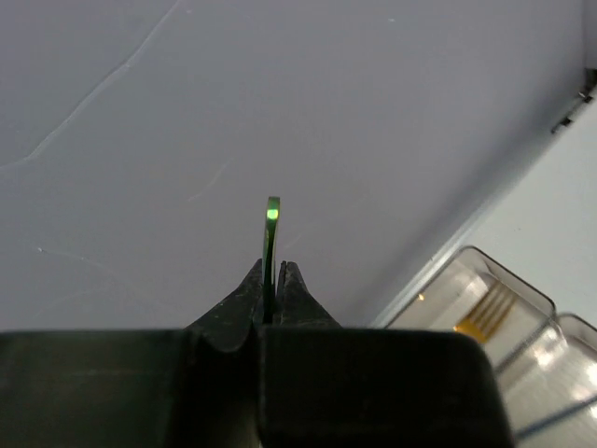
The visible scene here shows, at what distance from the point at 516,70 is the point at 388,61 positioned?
0.150m

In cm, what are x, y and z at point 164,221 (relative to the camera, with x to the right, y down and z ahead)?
(-7.9, -0.4, 22.9)

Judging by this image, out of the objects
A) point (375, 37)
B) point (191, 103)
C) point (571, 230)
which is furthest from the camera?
point (571, 230)

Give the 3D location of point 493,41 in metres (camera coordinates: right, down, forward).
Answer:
(0.160, -0.147, 0.286)

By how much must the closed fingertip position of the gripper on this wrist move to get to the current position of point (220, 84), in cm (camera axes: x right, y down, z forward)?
(-3.4, -9.6, 5.2)

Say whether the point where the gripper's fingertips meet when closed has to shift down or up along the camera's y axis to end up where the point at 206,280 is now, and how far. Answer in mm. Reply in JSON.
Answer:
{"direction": "down", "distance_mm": 22}

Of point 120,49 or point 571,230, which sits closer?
point 120,49

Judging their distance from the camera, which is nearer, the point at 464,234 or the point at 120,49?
the point at 120,49

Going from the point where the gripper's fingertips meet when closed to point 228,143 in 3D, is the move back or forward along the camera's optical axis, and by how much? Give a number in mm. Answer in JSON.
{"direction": "forward", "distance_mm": 73}

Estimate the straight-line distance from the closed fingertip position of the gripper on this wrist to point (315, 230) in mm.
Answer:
153

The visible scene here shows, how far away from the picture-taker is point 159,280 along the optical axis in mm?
250

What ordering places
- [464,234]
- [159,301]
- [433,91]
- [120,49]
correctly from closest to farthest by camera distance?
1. [120,49]
2. [159,301]
3. [433,91]
4. [464,234]

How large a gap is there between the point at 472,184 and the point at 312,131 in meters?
0.216

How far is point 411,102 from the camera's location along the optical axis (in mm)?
277

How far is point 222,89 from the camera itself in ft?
0.669

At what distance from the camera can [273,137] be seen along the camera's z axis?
235 mm

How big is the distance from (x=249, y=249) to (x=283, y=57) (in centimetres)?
13.4

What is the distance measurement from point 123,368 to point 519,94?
403 millimetres

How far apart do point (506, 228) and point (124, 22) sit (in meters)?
0.339

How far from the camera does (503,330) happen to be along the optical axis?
0.994 ft

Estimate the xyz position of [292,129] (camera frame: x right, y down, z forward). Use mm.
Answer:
(1, -64, 239)

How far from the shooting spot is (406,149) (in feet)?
0.992

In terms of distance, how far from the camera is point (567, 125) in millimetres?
351

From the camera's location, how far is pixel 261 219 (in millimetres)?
266

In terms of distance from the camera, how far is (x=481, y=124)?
33.3cm

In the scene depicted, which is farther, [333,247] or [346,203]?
[333,247]

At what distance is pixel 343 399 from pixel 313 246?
279 millimetres
